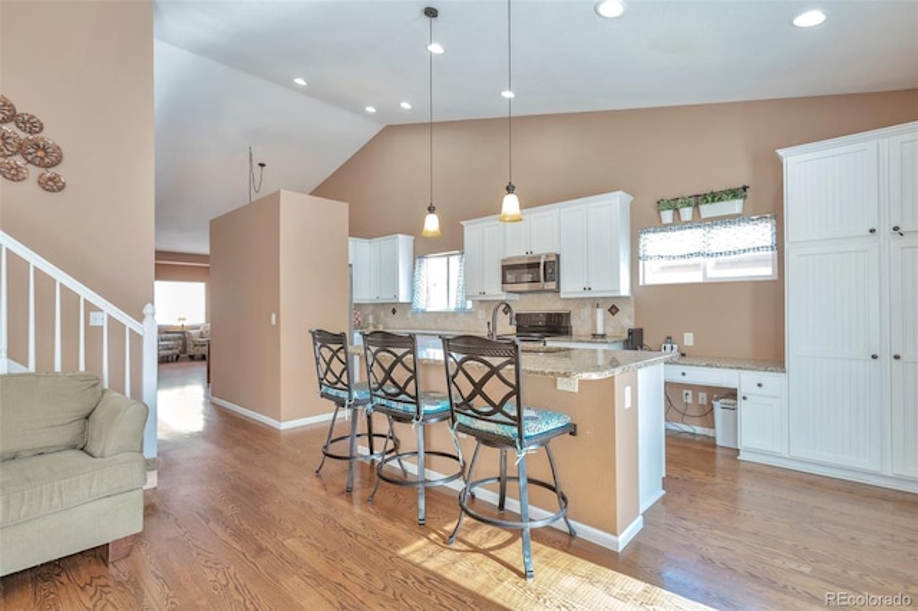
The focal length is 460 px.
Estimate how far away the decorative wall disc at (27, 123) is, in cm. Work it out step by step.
Edge pixels: (14, 119), (44, 128)
True span ≈ 21.7 cm
Apparent span = √((44 − 14)² + (128 − 119)²) = 31 px
Distance from the camera = focal length × true span ÷ apparent span = 460 × 21.7 ÷ 31 = 322.0 cm
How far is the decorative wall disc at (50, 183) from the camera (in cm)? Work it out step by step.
Edge pixels: (37, 181), (66, 181)
True span ≈ 20.5 cm
Apparent span = 66 − 37 = 29 px
Distance from the camera = focal length × true span ÷ apparent span = 460 × 20.5 ÷ 29 = 325.2 cm
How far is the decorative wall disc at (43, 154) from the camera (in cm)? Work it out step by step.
Edge pixels: (19, 153), (63, 153)
True span ≈ 30.8 cm
Apparent span = 63 − 19 = 44 px
Distance from the camera = focal length × true span ÷ apparent span = 460 × 30.8 ÷ 44 = 322.0 cm
